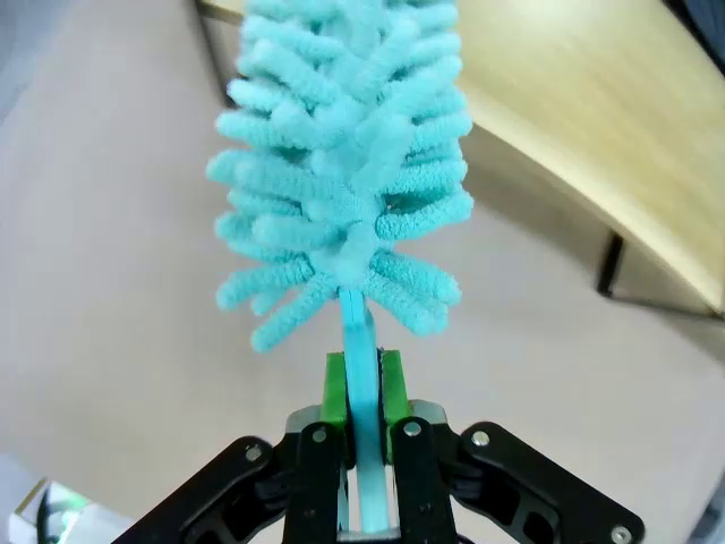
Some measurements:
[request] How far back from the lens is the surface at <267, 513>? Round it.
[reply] 10 cm
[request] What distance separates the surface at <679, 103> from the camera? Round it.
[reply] 22 cm
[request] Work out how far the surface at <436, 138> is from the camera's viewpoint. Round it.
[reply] 12 cm
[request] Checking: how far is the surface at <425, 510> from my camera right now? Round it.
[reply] 8 cm
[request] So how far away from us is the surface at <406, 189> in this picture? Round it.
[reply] 12 cm
